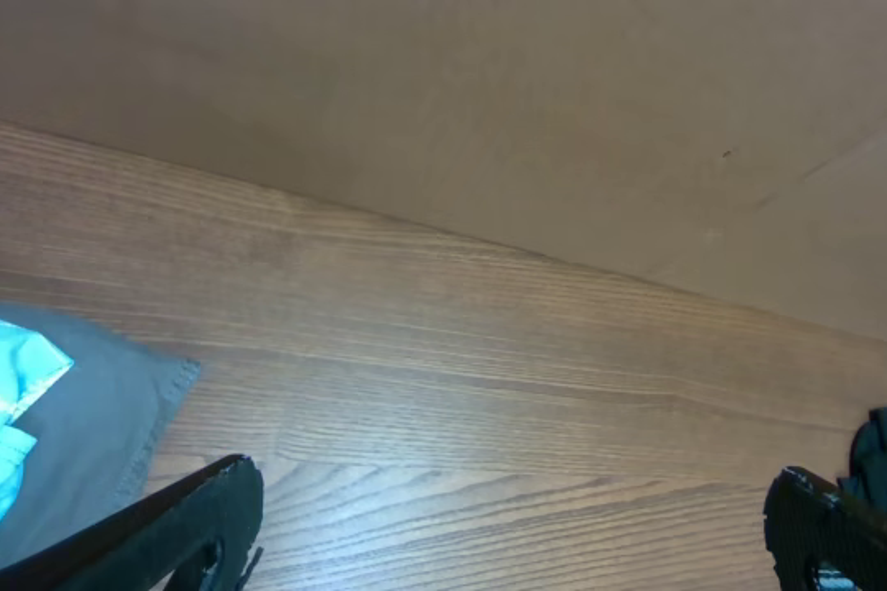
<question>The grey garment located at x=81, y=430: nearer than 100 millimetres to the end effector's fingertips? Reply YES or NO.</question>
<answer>NO.</answer>
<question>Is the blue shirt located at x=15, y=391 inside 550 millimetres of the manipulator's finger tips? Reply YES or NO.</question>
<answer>YES.</answer>
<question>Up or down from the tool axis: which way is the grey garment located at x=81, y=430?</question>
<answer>Down.</answer>
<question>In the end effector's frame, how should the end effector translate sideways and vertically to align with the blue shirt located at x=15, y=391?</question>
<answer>288 millimetres left and 110 millimetres down.</answer>
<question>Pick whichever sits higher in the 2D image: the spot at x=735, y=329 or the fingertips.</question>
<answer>The spot at x=735, y=329.</answer>
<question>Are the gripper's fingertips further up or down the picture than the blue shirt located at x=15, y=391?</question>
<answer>Down.</answer>
